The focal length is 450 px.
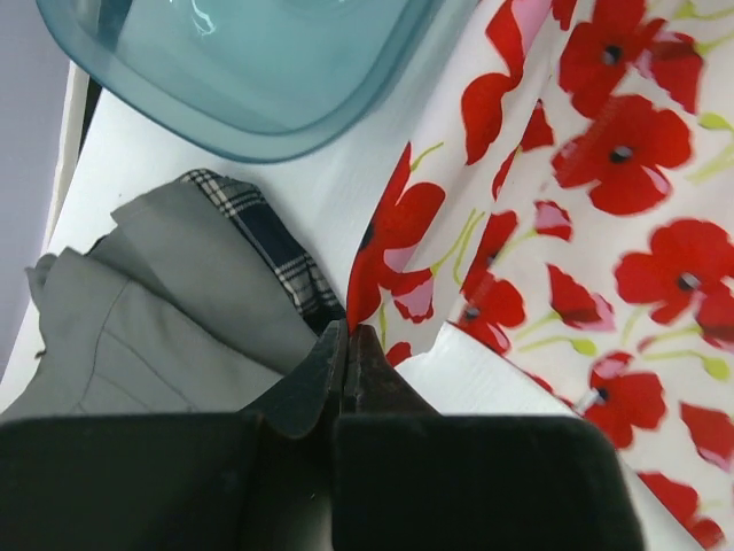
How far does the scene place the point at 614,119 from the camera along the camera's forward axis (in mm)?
233

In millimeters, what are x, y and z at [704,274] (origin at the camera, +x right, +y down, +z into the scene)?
(176, -4, 234)

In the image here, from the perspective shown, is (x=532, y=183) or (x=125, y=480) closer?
(x=125, y=480)

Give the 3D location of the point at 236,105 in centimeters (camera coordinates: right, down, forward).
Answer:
(-8.2, -10.9, 27.5)

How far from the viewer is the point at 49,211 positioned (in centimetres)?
39.5

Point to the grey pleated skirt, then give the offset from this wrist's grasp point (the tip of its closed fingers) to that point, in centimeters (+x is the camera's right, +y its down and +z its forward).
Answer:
(138, 334), offset (-12.7, 1.4, 10.6)

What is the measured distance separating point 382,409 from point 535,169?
8.40 inches

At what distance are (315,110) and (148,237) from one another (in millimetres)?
130

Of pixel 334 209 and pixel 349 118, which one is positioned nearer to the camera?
pixel 349 118

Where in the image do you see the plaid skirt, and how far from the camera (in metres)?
(270,248), 0.287 metres

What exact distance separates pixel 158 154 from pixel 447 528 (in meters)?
0.373

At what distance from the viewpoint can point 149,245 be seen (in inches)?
10.28

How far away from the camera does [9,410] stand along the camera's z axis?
12.45 inches

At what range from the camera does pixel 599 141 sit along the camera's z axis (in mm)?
238

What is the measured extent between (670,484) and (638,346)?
0.279 feet

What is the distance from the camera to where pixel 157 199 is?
257 millimetres

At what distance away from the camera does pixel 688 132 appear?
0.224 m

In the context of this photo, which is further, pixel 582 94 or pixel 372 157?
pixel 372 157

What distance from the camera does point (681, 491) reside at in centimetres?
25.7
